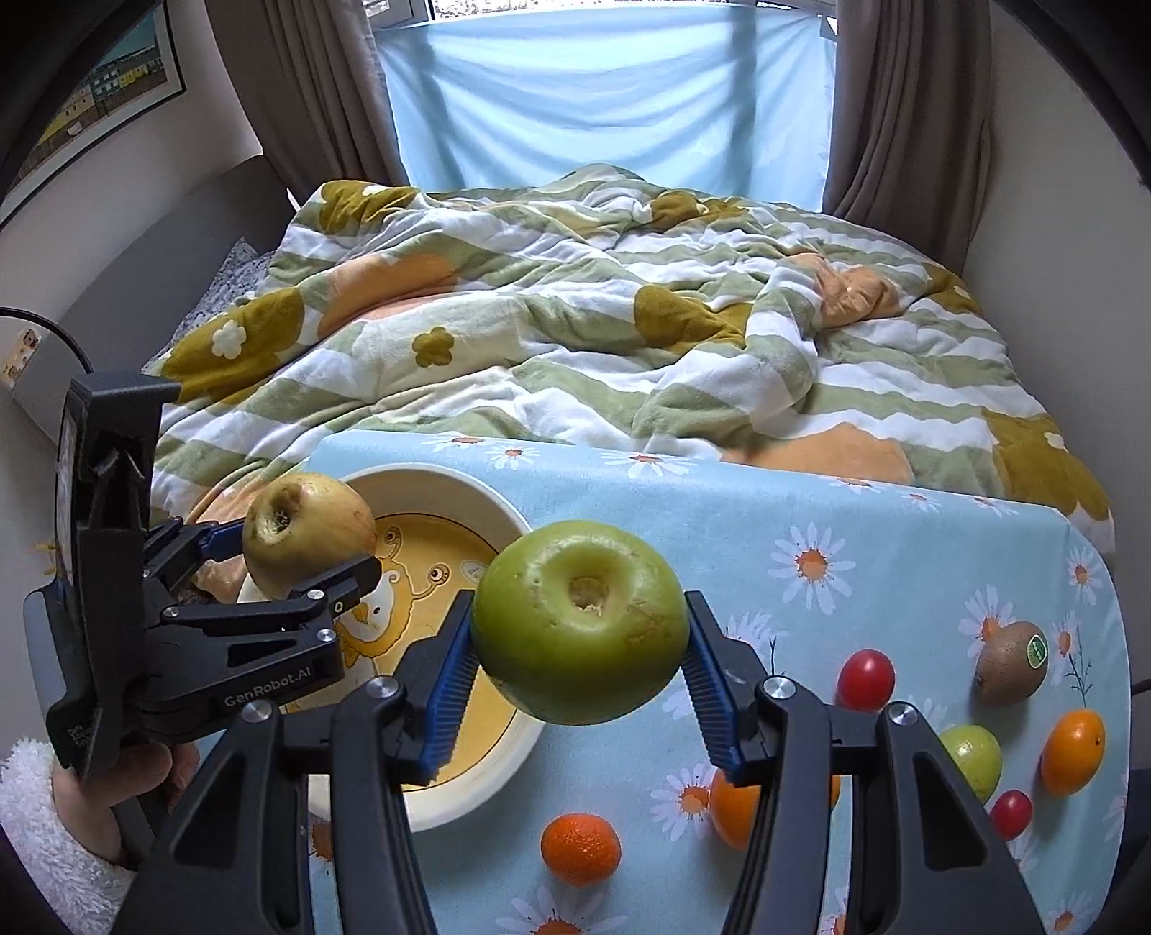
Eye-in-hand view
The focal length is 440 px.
> Planning a pinch grasp on the green apple at pixel (577,611): how wide is it? Reply in plain English.
Approximately 47 mm.
> Distance from camera: which is greater, the striped quilt at pixel (601,306) or the green apple at pixel (577,611)? Reply in plain English.
The striped quilt lies farther out.
